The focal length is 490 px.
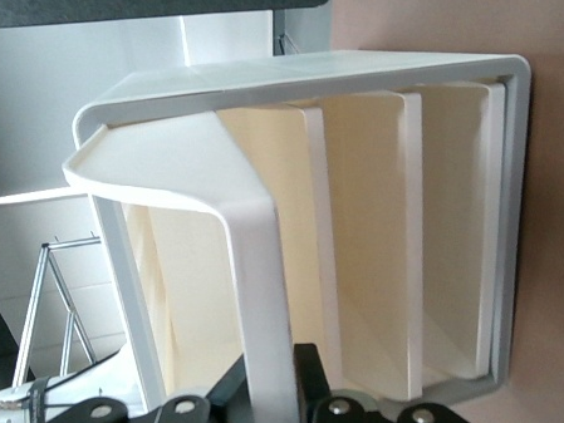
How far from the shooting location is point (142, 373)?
0.330 metres

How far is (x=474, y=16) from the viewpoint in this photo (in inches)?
14.86

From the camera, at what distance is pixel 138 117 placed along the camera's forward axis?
0.271 m

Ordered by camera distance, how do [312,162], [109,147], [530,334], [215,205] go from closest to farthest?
1. [215,205]
2. [109,147]
3. [312,162]
4. [530,334]

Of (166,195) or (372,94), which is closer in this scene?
(166,195)

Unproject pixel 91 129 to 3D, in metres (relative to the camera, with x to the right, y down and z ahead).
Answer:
(-0.103, -0.044, 0.269)

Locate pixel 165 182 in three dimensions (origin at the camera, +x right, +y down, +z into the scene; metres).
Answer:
(-0.033, -0.008, 0.142)

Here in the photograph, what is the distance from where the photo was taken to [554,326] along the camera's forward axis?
34.0 cm

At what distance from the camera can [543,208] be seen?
333 mm

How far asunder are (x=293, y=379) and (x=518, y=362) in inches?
13.08

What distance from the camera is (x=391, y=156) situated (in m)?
0.345

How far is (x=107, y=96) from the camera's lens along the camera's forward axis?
0.317m

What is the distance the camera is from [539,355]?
0.362 m

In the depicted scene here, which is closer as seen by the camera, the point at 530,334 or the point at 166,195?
the point at 166,195

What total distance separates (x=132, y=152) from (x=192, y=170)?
0.046 m

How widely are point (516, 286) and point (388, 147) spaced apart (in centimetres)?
15.6

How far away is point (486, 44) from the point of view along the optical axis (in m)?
0.366

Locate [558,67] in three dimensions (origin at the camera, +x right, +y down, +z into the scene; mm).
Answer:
(177, -93, 298)

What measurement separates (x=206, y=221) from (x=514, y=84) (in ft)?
0.801

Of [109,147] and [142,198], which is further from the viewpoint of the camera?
[109,147]

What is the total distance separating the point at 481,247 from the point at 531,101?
0.117 meters

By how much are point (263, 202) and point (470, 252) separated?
0.311 metres

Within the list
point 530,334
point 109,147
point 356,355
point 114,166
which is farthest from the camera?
point 356,355
